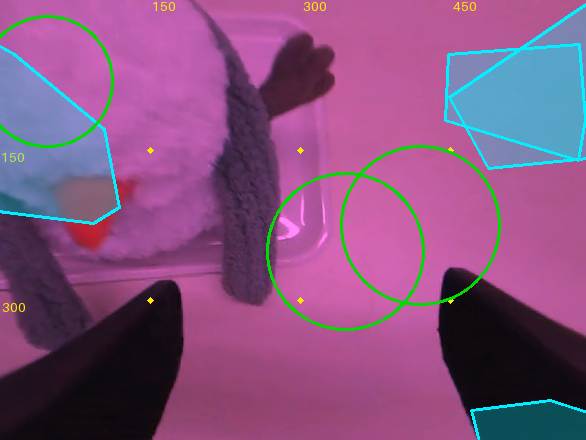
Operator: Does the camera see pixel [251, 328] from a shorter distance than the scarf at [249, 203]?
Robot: no
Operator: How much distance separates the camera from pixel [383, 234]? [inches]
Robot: approximately 13.5 inches
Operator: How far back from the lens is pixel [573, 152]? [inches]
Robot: approximately 15.0 inches
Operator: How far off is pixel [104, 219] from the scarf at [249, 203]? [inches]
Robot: approximately 3.4 inches
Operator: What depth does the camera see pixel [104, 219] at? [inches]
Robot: approximately 6.5 inches
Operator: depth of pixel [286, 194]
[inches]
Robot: approximately 13.3 inches
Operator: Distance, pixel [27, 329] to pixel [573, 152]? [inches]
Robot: approximately 16.1 inches
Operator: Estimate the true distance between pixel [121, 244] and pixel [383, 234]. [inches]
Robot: approximately 7.4 inches
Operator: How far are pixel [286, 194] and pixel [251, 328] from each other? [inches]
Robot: approximately 3.9 inches
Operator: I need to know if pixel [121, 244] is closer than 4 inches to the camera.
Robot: no
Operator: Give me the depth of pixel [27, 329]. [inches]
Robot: approximately 8.7 inches
